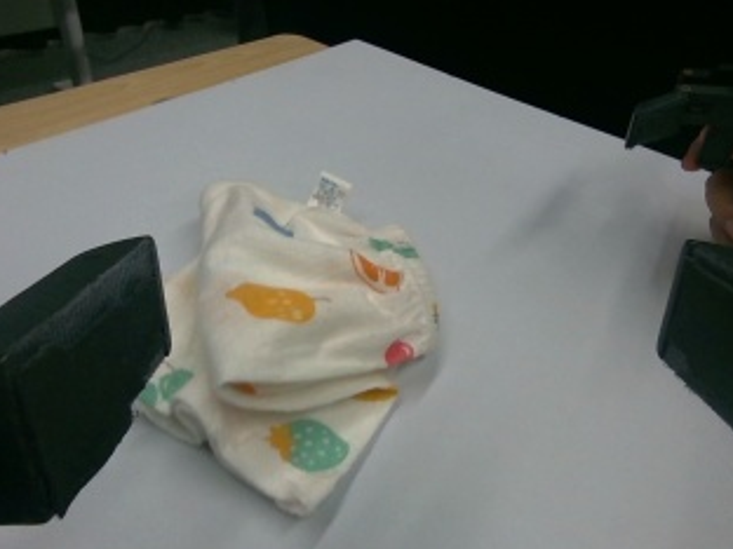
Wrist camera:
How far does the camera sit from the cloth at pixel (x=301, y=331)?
20 centimeters
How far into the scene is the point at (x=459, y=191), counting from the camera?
38 centimeters
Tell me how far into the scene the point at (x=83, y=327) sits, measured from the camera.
7 centimeters
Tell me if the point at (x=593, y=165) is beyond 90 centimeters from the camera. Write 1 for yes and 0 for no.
0
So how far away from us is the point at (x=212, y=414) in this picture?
19 centimeters
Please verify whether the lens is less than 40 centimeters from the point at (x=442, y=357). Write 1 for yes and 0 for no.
1
